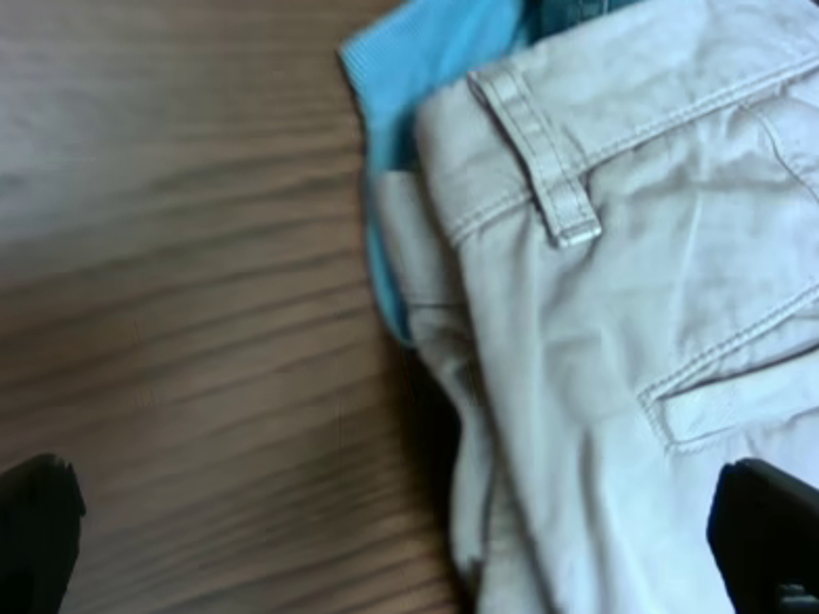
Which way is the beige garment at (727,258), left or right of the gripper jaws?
right
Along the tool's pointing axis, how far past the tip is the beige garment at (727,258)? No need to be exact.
83 millimeters
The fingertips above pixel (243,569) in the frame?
yes
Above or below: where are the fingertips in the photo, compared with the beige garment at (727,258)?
below
